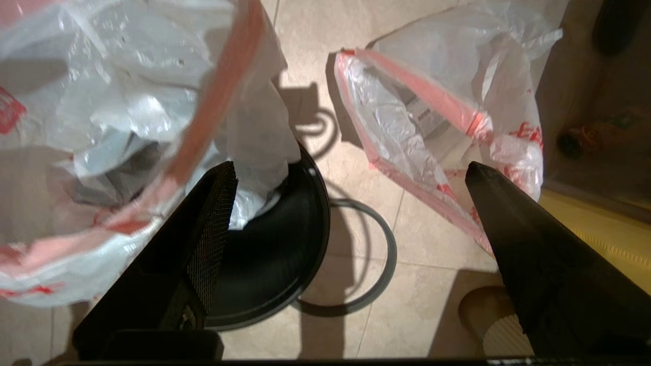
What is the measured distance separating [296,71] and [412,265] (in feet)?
1.50

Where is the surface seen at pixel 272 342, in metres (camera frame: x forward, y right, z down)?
(0.694, -0.112, 0.327)

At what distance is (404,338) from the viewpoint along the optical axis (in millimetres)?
745

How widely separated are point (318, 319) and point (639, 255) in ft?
1.77

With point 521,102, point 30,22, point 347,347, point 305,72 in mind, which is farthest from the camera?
point 347,347

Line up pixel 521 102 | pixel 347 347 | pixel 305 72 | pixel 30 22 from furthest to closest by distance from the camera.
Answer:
pixel 347 347
pixel 305 72
pixel 521 102
pixel 30 22

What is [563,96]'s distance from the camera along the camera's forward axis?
25.46 inches

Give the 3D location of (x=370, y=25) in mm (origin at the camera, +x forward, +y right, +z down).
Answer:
(546, 76, -275)

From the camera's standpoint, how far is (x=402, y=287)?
27.89 inches

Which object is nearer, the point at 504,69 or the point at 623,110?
the point at 504,69

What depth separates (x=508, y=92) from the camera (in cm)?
37.8

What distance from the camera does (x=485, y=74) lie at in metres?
0.43

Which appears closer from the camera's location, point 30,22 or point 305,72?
point 30,22

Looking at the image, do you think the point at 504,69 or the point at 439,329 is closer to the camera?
the point at 504,69

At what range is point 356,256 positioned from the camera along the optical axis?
671 millimetres

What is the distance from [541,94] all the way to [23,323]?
3.540 feet

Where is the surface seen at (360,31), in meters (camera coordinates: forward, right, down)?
(0.547, 0.060, -0.266)

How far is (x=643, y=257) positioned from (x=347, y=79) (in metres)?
0.45

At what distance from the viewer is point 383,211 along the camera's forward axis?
2.144 feet

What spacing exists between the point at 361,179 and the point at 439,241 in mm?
226

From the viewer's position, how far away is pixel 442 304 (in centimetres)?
73.8

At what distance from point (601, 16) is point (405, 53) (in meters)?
0.41

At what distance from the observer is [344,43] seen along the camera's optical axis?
1.801 feet
